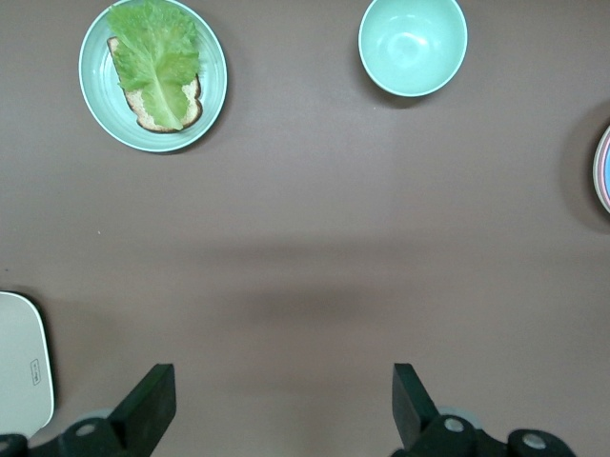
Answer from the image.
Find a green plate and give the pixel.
x=96, y=90
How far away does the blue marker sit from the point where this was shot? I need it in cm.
I can't spot any blue marker.
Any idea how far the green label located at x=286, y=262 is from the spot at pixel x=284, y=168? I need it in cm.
I can't answer that: there isn't a green label in the photo.
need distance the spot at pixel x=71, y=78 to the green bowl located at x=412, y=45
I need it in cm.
47.8 cm
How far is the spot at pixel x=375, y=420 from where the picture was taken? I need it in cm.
59.4 cm
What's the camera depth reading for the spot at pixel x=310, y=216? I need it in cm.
54.2 cm
